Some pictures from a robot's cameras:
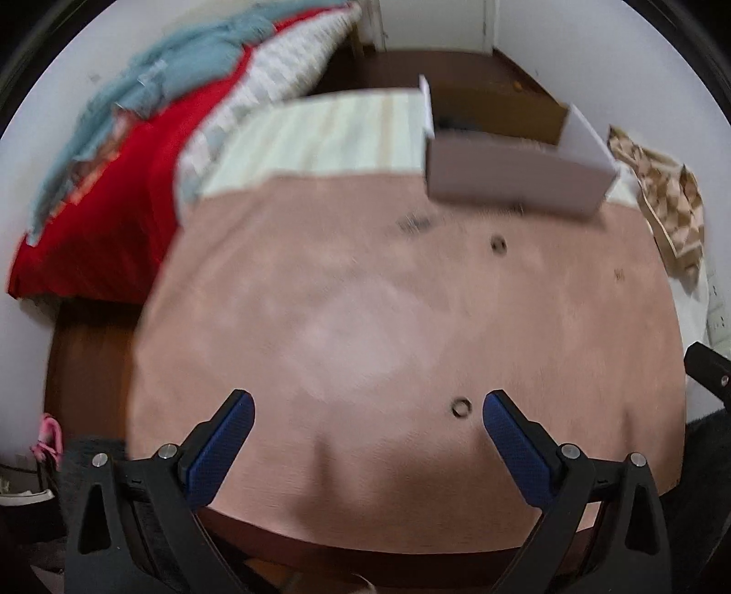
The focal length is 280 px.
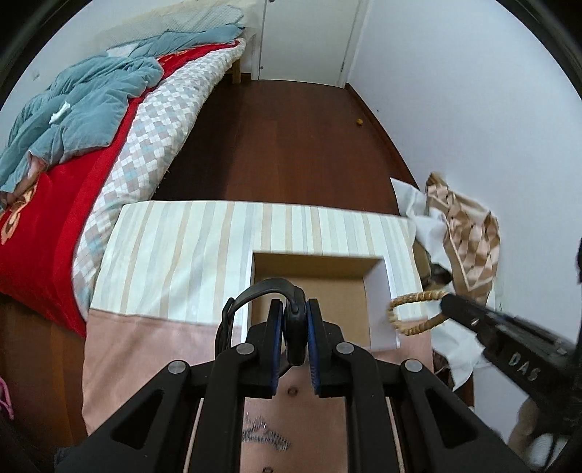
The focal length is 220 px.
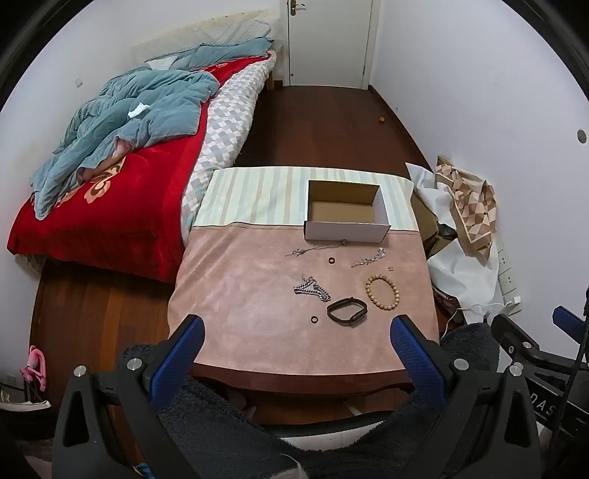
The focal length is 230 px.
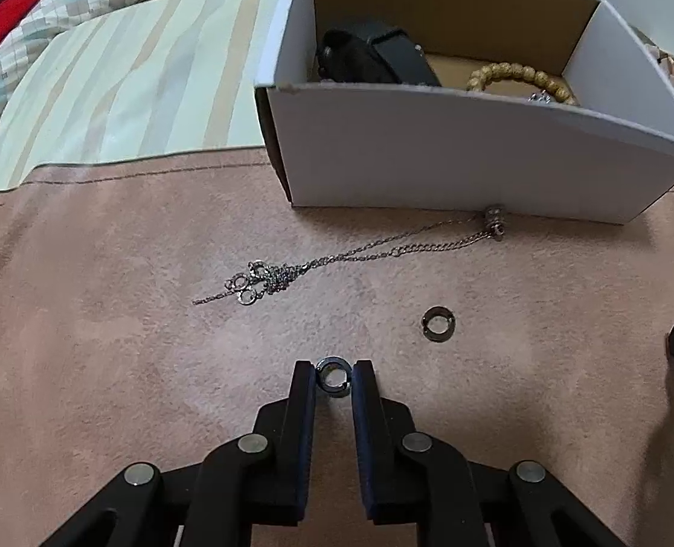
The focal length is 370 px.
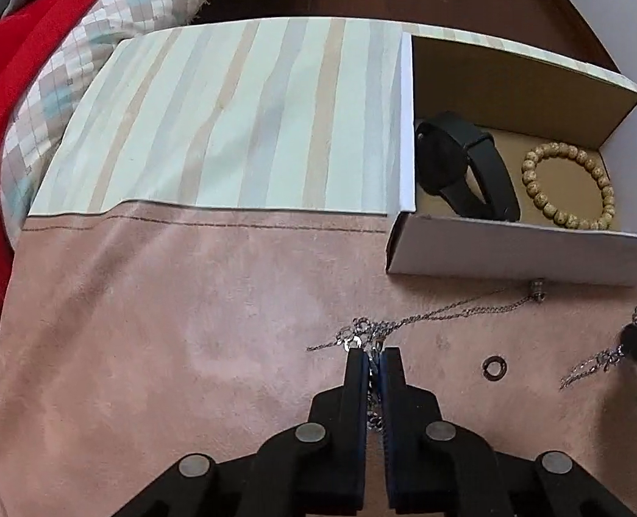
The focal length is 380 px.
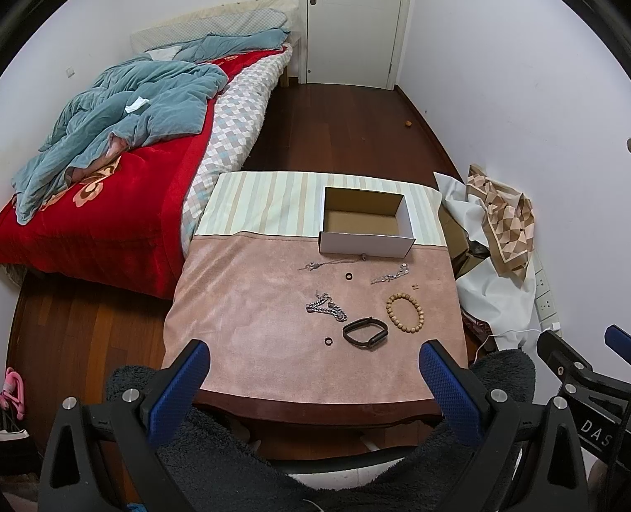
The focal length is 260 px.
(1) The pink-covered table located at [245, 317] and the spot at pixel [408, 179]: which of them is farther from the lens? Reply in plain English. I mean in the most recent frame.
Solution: From the camera's viewpoint, the farther of the pink-covered table located at [245, 317] and the spot at pixel [408, 179] is the spot at pixel [408, 179].
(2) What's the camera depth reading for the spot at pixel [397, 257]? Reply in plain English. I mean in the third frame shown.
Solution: The camera is separated from the spot at pixel [397, 257] by 48.9 centimeters.
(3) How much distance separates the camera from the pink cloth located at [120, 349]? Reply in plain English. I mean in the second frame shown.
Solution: The pink cloth located at [120, 349] has a depth from the camera of 23.0 centimeters.
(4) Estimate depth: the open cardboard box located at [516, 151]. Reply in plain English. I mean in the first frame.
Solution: The open cardboard box located at [516, 151] is at a depth of 16.6 centimeters.
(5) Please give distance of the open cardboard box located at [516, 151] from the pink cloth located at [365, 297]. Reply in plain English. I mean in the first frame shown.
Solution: The estimated distance from the pink cloth located at [365, 297] to the open cardboard box located at [516, 151] is 16.5 centimeters.
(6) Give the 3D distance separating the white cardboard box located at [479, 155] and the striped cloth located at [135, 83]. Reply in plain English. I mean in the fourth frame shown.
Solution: Straight-line distance, the white cardboard box located at [479, 155] to the striped cloth located at [135, 83]: 21.6 centimeters.
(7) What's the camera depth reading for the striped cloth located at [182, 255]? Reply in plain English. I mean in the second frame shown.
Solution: In camera coordinates, the striped cloth located at [182, 255] has a depth of 32.2 centimeters.
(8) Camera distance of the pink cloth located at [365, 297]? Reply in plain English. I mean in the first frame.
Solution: The distance from the camera to the pink cloth located at [365, 297] is 20.9 centimeters.
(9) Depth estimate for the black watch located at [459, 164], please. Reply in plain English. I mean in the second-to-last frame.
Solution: Judging by eye, the black watch located at [459, 164] is 18.3 centimeters from the camera.
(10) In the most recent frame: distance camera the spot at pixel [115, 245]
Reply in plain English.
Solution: Along the camera's viewing axis, the spot at pixel [115, 245] is 53.5 centimeters out.
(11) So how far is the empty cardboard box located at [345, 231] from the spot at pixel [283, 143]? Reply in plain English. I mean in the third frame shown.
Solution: Straight-line distance, the empty cardboard box located at [345, 231] to the spot at pixel [283, 143]: 116.6 centimeters.
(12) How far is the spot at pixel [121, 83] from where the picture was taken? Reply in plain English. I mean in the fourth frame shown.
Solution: The distance from the camera to the spot at pixel [121, 83] is 19.6 centimeters.
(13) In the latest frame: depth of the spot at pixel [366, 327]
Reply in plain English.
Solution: Measured from the camera, the spot at pixel [366, 327] is 43.7 centimeters away.
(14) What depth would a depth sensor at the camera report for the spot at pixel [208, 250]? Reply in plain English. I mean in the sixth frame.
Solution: The distance from the camera to the spot at pixel [208, 250] is 50.7 centimeters.
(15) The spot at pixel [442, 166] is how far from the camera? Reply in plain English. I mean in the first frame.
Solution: The spot at pixel [442, 166] is at a depth of 19.8 centimeters.
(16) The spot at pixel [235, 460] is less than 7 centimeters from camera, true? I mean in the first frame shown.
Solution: nope
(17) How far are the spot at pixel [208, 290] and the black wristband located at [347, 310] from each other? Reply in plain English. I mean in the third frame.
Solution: The estimated distance from the black wristband located at [347, 310] to the spot at pixel [208, 290] is 29.1 centimeters.
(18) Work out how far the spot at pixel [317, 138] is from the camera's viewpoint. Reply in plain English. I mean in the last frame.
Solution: The z-distance from the camera to the spot at pixel [317, 138] is 150.6 centimeters.
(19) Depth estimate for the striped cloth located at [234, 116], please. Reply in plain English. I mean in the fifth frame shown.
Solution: The camera's distance to the striped cloth located at [234, 116] comes out to 25.1 centimeters.
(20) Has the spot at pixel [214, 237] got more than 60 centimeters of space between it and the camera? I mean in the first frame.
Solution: nope
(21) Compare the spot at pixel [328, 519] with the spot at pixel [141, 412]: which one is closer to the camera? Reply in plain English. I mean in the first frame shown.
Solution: Looking at the spot at pixel [328, 519] and the spot at pixel [141, 412], the camera sits closer to the spot at pixel [328, 519].
